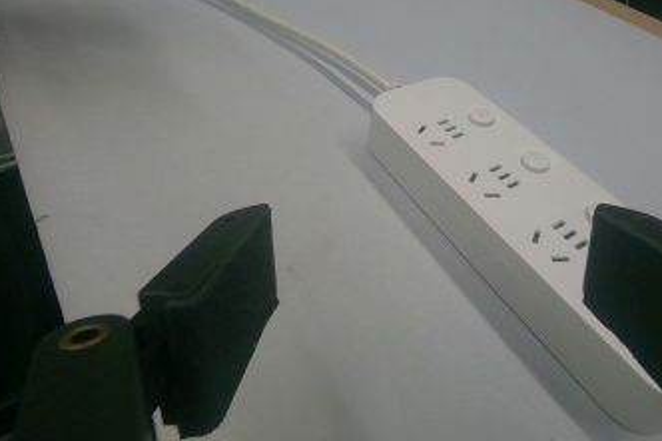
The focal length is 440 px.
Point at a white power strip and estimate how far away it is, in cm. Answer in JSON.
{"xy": [507, 198], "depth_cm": 20.0}
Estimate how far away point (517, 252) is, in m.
0.180
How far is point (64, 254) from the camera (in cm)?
19.5
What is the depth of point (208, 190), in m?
0.229
